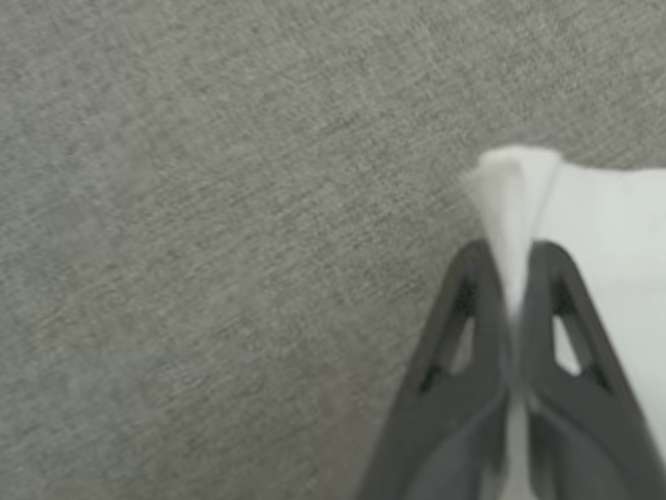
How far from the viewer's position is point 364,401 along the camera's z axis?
0.474 feet

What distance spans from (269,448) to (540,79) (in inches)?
3.18

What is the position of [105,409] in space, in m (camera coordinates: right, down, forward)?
(-0.037, 0.026, 0.151)

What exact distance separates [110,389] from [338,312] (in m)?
0.040

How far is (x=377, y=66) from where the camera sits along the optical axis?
0.154 metres

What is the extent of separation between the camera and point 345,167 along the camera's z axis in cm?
15.2

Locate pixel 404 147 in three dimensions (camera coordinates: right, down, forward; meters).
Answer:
(0.013, -0.019, 0.151)

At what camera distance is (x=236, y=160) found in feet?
0.508

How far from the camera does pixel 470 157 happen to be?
0.486ft

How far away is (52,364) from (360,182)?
6.0cm

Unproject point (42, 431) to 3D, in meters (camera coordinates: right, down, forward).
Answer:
(-0.047, 0.030, 0.152)

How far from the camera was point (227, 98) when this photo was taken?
157 mm

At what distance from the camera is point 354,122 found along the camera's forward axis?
6.02 inches

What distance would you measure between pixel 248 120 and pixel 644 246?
0.245 feet

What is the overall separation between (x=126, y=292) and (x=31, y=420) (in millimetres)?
25

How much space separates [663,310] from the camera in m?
0.125

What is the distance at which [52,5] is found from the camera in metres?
0.166
